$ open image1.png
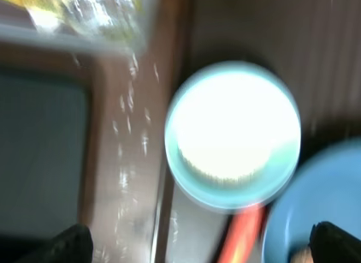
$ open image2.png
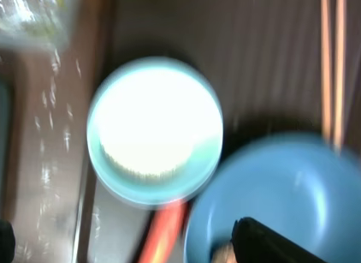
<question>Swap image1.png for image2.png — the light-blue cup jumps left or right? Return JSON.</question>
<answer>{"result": "left"}</answer>
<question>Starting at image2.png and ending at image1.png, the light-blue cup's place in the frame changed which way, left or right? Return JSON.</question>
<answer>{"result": "right"}</answer>
